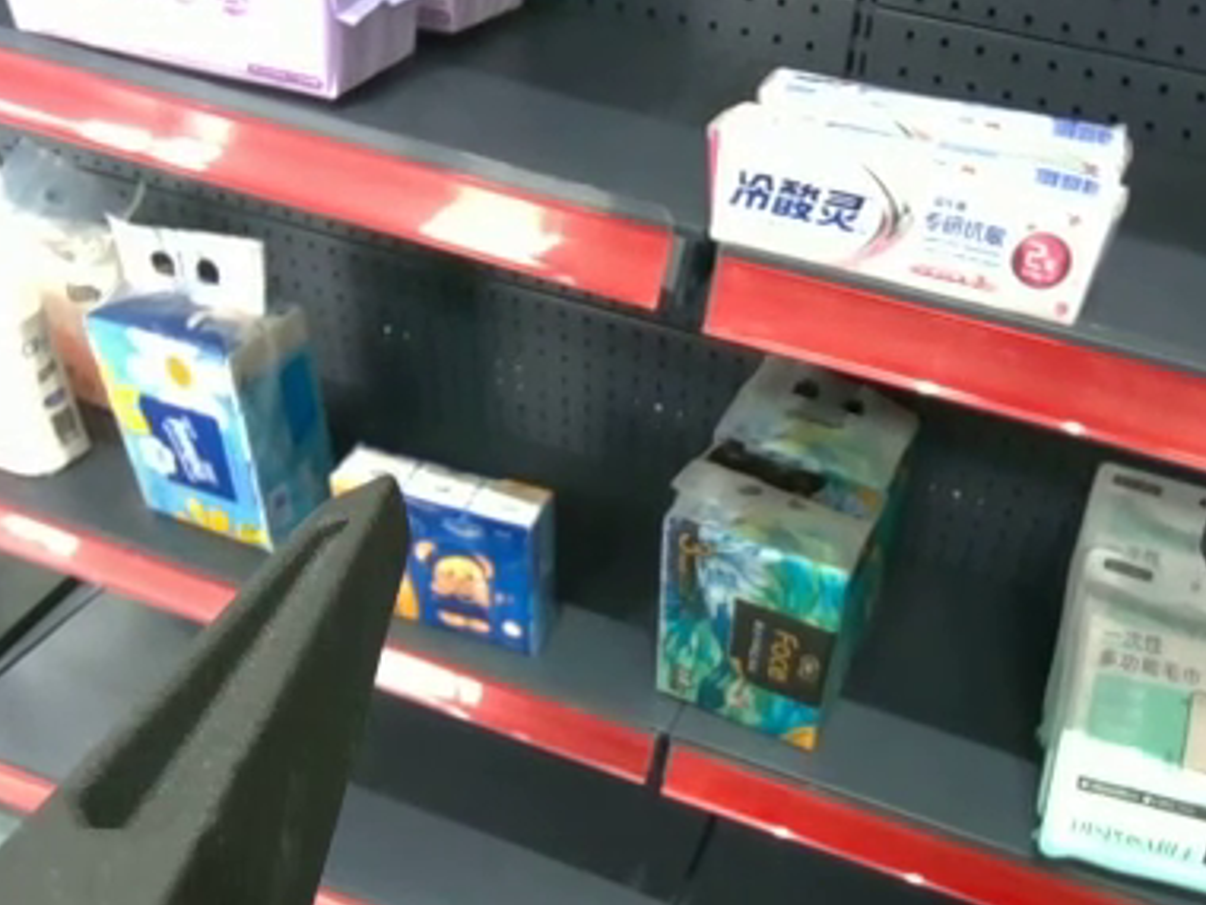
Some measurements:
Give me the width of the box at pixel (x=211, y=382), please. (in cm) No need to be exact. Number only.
15
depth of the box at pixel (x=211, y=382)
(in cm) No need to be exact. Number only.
76
